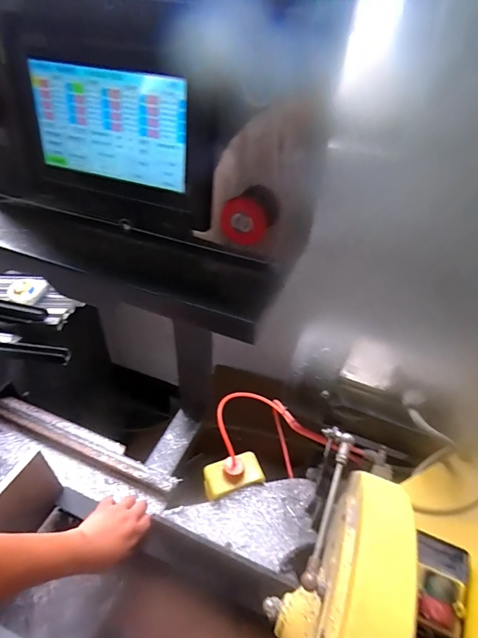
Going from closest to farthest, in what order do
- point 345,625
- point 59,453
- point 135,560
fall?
point 345,625 < point 135,560 < point 59,453

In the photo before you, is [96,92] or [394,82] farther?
[394,82]

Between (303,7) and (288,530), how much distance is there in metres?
0.658

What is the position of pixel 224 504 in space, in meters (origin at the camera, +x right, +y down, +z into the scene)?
(-0.026, 0.321, 0.657)

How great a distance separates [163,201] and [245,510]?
0.530 m

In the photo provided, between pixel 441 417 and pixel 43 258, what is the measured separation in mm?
490

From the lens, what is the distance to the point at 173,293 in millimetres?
356

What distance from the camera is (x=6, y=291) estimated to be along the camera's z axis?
854mm

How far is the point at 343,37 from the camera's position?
12.85 inches

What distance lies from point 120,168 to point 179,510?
550 millimetres

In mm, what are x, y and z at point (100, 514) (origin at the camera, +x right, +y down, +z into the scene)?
(-210, 297, 577)

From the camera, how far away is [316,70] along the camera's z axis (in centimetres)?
34.2

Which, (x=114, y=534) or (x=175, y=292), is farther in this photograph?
(x=114, y=534)

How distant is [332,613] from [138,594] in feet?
1.287

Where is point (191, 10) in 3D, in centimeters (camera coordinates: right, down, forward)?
(-3.7, -24.1, 29.8)

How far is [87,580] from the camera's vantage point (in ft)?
1.971

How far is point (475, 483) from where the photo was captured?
437 mm

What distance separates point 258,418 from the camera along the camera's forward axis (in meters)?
1.199

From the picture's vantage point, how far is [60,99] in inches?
13.80

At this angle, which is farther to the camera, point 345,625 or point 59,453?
point 59,453

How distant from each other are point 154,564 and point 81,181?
1.828 feet

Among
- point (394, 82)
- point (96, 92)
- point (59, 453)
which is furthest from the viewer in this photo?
point (394, 82)

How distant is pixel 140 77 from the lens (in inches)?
12.29
